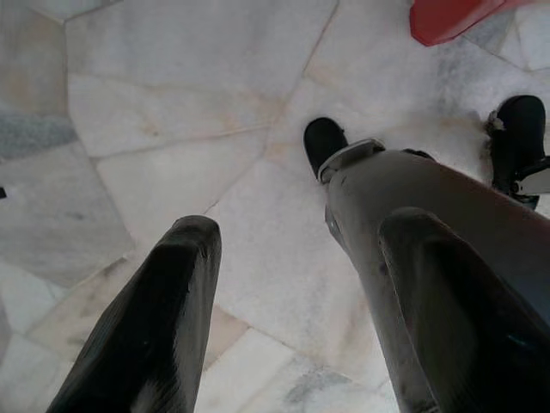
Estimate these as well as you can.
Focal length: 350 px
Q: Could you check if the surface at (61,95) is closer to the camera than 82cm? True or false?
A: True
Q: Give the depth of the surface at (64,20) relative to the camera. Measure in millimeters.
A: Approx. 582mm
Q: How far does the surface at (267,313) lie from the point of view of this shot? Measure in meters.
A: Approx. 0.692m
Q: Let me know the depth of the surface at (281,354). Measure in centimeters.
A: Approx. 71.4cm
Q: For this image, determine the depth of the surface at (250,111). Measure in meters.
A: Approx. 0.598m
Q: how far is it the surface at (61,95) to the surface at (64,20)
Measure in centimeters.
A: Approx. 12.4cm
